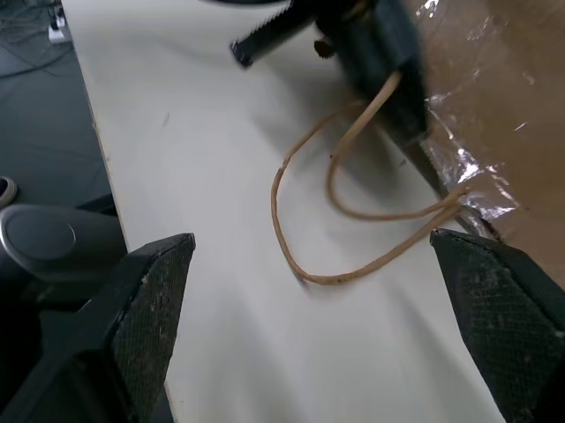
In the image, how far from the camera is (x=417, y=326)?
0.149 metres

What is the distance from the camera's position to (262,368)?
0.142 metres

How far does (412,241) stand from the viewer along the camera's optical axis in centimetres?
16.9

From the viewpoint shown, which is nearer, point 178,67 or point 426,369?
point 426,369

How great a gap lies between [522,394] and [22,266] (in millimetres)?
355

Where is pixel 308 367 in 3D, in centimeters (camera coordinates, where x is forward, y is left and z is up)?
(14.2, -1.2, -6.4)

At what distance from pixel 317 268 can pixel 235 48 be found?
0.124 m

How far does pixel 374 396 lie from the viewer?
5.34 inches

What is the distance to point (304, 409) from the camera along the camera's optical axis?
0.135 m

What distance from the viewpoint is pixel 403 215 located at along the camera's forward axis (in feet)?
0.579

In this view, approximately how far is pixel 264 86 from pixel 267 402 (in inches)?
6.89

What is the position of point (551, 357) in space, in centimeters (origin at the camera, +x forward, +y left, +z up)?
(5.9, -4.7, -2.5)

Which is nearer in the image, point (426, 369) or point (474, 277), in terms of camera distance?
point (474, 277)

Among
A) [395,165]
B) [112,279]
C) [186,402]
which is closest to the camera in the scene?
[112,279]

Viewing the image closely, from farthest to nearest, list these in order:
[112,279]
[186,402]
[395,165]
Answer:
1. [395,165]
2. [186,402]
3. [112,279]

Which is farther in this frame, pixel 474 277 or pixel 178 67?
pixel 178 67

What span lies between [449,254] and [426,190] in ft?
0.322

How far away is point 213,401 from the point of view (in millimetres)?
136

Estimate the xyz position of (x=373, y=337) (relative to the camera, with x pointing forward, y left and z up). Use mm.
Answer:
(148, -41, -54)

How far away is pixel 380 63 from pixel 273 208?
8.3cm

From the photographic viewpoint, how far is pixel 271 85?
0.219 metres

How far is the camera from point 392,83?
0.140m
